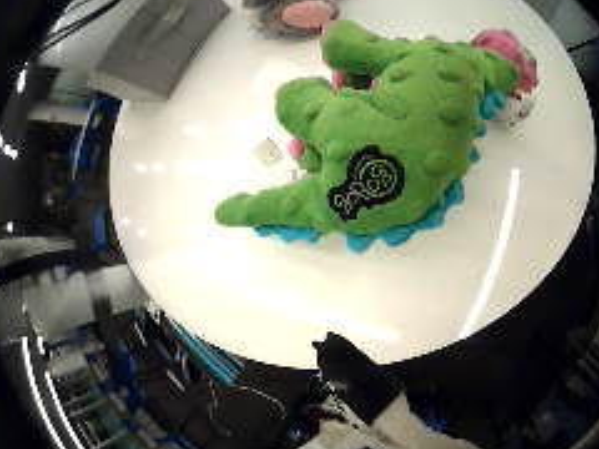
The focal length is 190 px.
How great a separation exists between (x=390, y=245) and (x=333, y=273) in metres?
0.070

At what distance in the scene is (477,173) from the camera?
104mm

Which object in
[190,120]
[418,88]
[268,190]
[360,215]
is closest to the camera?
[418,88]

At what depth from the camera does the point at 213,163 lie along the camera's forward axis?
0.688 ft

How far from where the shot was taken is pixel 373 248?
0.458ft

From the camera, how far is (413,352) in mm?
122

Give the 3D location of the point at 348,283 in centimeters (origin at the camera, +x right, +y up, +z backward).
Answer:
(4.0, -4.9, -14.8)

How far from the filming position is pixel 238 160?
7.64 inches

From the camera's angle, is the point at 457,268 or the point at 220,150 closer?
the point at 457,268

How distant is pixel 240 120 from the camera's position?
0.638 feet

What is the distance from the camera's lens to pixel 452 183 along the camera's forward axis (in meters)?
0.075

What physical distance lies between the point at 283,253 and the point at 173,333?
415mm

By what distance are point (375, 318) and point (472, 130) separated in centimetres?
14.8

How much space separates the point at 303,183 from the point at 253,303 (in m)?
0.138

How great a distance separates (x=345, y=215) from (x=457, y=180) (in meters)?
0.063

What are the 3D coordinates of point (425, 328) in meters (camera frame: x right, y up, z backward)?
(0.102, -0.086, -0.119)

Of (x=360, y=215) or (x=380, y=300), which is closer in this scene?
(x=360, y=215)

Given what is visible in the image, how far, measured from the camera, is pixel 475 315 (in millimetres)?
101

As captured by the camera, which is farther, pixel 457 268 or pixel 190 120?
pixel 190 120

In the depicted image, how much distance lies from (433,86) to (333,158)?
5.8 centimetres

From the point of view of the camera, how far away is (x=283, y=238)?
0.124 metres

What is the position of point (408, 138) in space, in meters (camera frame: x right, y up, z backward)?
(0.045, 0.037, -0.067)

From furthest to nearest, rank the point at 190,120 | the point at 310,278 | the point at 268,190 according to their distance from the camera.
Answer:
the point at 190,120 > the point at 310,278 > the point at 268,190
